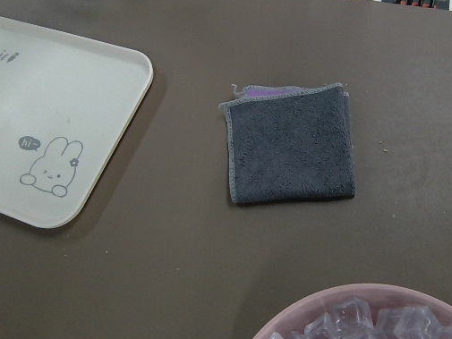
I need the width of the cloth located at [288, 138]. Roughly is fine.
12 cm.
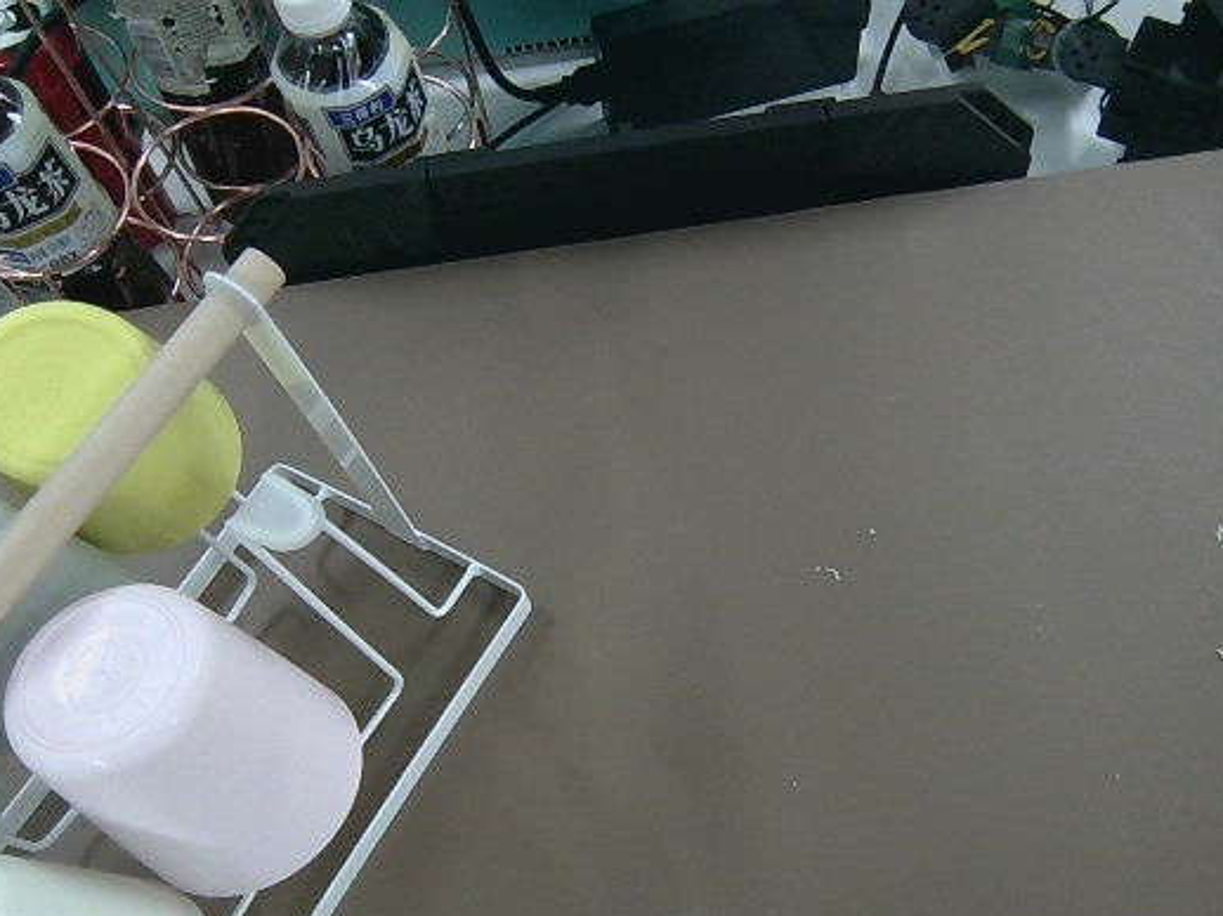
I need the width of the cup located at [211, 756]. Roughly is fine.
6 cm.
